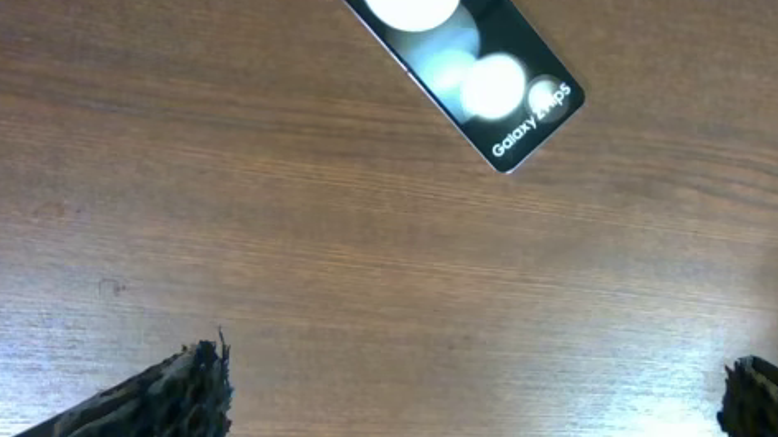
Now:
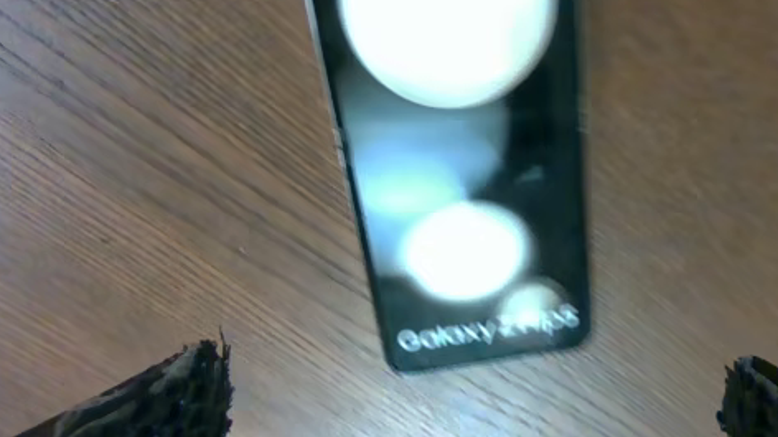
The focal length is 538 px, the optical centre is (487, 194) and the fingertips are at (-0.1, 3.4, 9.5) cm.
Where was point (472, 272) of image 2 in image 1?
[504, 94]
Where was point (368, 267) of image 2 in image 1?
[456, 123]
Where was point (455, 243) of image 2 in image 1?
[487, 84]
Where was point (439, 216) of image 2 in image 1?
[470, 76]
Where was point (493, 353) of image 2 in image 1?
[544, 134]
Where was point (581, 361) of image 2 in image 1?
[593, 115]
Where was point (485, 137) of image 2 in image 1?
[464, 25]
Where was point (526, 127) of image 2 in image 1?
[479, 9]
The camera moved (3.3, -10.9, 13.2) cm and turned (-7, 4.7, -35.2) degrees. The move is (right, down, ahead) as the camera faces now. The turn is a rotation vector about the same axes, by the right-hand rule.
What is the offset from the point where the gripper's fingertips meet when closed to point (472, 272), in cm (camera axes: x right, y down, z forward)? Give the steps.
Same point in image 1: (504, 94)
Lens distortion: small
Without the rotation = (504, 94) rotated by (7, -4.7, 35.2) degrees = (538, 45)
Parallax in y = 45 - 272 = -227 px
Pixels from centre = 45 - 194 = -149 px
Depth = (focal length · move down - pixels from centre · move ahead) / parallax = (538 · (-10.9) - (-149) · 13.2) / (-227) = (-5864.2 - (-1966.8)) / (-227) = -3897.4 / (-227) = 17.2 cm
Right of the camera = (x - centre x) · depth / focal length = (472 - 487) · 17.2 / 538 = -0.5 cm
Down from the camera = (y - centre y) · depth / focal length = (272 - 194) · 17.2 / 538 = 2.5 cm
From the fingertips = (right, down, depth) - fingertips = (-0.5, 2.5, 17.2) - (-0.1, 3.4, 9.5) = (-0.4, -0.9, 7.7) cm
If I closed now, would that point be between the fingertips? no
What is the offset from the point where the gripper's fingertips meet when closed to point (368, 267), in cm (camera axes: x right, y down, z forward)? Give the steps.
Same point in image 1: (456, 123)
Lens distortion: small
Without the rotation = (456, 123) rotated by (7, -4.7, 35.2) degrees = (481, 40)
Parallax in y = 40 - 267 = -227 px
Pixels from centre = 40 - 194 = -154 px
Depth = (focal length · move down - pixels from centre · move ahead) / parallax = (538 · (-10.9) - (-154) · 13.2) / (-227) = (-5864.2 - (-2032.8)) / (-227) = -3831.4 / (-227) = 16.9 cm
Right of the camera = (x - centre x) · depth / focal length = (368 - 487) · 16.9 / 538 = -3.7 cm
Down from the camera = (y - centre y) · depth / focal length = (267 - 194) · 16.9 / 538 = 2.3 cm
From the fingertips = (right, down, depth) - fingertips = (-3.7, 2.3, 16.9) - (-0.1, 3.4, 9.5) = (-3.6, -1.1, 7.4) cm
If I closed now, would that point be between the fingertips? no
